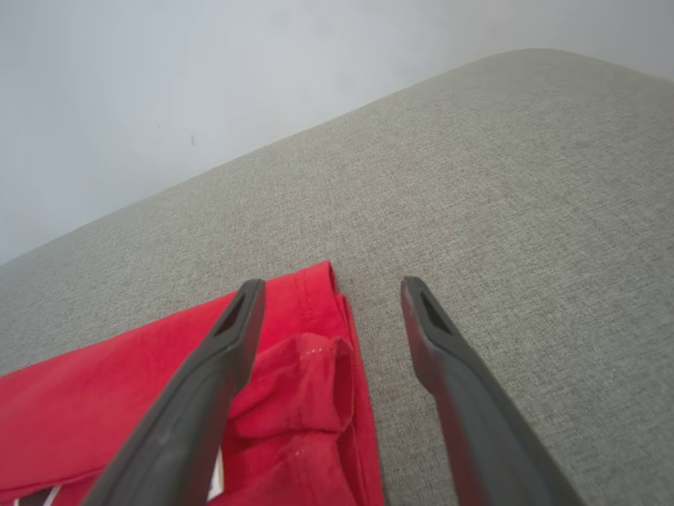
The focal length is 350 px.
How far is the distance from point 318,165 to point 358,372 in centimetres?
18.2

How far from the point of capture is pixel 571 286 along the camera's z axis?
14.2 centimetres

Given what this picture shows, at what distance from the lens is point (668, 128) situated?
0.627ft

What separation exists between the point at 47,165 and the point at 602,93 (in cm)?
66.3

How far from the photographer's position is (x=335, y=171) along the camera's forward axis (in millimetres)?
259

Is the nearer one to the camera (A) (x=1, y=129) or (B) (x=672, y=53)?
(A) (x=1, y=129)

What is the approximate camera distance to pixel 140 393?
0.509ft

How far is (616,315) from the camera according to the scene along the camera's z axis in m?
0.128

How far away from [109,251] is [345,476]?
0.853 ft

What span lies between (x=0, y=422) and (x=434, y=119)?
1.097ft

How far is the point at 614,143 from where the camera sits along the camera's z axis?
7.66 inches

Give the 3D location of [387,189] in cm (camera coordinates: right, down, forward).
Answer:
(3.3, -4.1, 22.3)

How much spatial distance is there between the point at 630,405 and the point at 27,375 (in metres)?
0.280

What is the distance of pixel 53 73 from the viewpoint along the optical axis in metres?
0.425

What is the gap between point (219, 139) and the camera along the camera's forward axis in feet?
1.677

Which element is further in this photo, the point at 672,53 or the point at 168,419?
the point at 672,53

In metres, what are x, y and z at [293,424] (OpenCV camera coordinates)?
(-0.016, 0.062, 0.125)

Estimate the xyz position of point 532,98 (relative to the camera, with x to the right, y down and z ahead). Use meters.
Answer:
(0.151, -0.119, 0.259)

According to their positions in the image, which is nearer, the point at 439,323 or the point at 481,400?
the point at 481,400

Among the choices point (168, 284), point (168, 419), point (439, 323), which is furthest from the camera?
point (168, 284)

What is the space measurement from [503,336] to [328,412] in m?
0.075

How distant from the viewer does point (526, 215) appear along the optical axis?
0.575ft

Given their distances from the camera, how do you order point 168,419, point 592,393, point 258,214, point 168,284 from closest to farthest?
1. point 168,419
2. point 592,393
3. point 168,284
4. point 258,214
